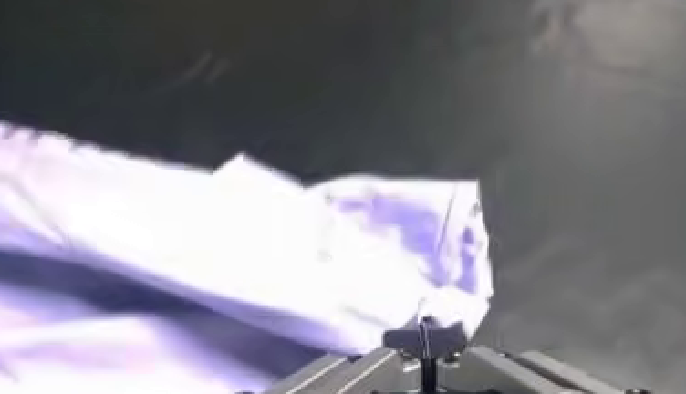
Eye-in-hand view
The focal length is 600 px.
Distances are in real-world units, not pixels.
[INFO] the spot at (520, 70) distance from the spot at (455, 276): 19cm
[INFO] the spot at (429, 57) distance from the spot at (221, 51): 14cm
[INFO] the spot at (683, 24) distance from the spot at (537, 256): 26cm
